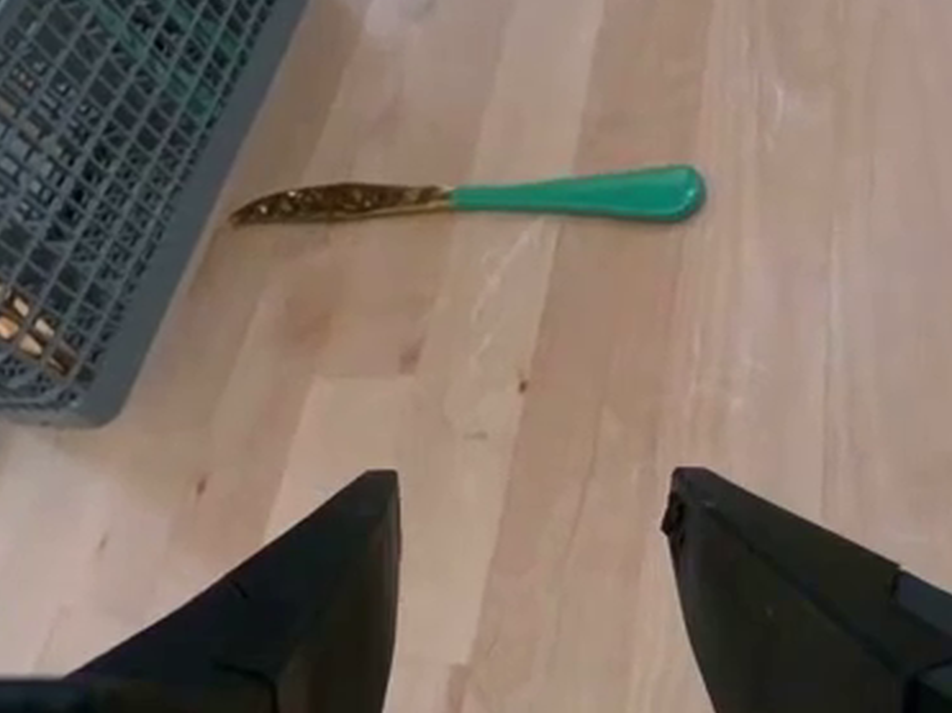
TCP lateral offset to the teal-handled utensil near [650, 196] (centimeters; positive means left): -5.7
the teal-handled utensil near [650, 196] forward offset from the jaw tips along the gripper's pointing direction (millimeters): 198
